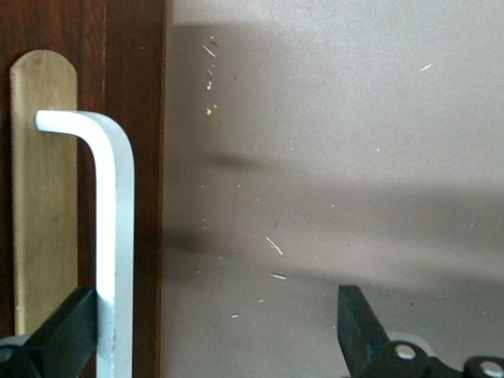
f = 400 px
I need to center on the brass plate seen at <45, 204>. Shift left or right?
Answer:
Left.
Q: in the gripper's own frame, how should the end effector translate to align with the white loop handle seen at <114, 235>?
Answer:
Left: 3.4 cm and up: 3.5 cm.
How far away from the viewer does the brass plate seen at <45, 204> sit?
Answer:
15.9 cm.
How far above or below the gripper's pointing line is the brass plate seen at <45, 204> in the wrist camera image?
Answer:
Up: 3.9 cm.
